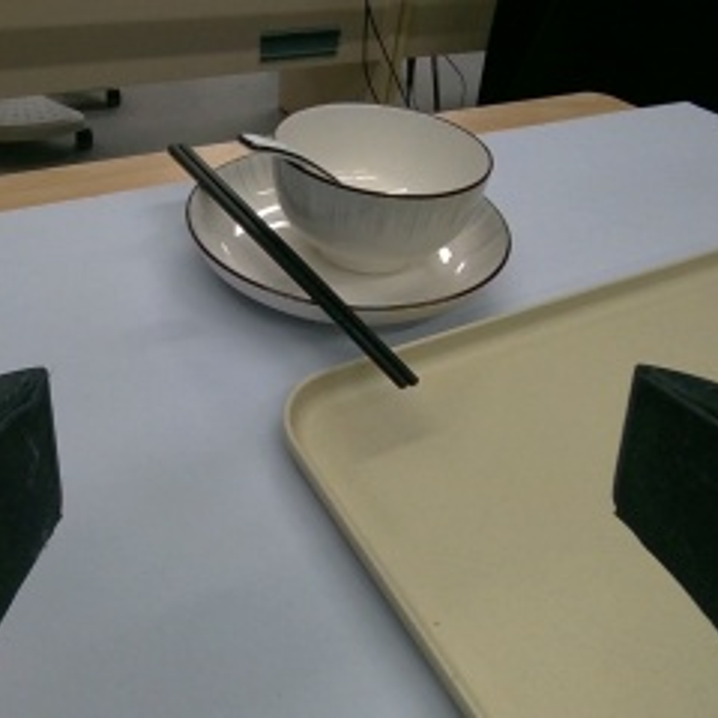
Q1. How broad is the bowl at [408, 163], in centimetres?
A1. 10.0 centimeters.

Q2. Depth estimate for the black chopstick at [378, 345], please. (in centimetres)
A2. 27.0 centimeters.

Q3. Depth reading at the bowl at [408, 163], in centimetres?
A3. 37.5 centimeters.

